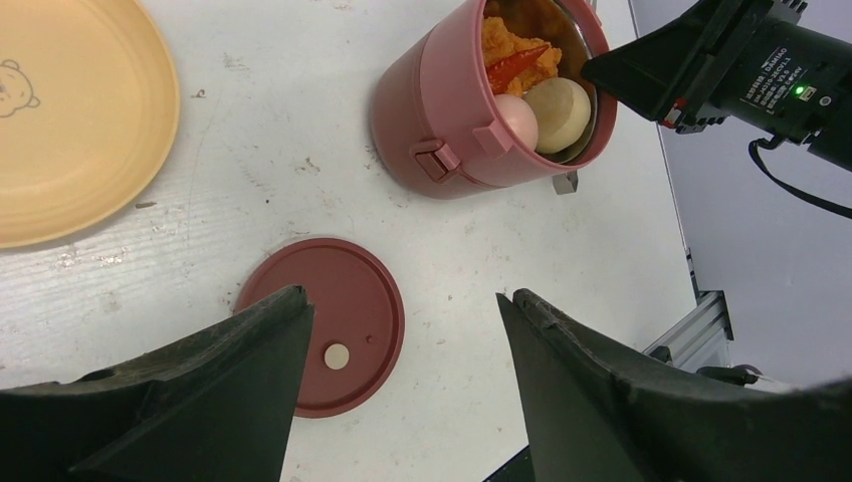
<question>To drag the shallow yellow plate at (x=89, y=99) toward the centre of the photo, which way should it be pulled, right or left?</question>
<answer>Right</answer>
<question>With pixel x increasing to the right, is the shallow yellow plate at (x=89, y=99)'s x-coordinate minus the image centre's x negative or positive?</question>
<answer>Negative</answer>
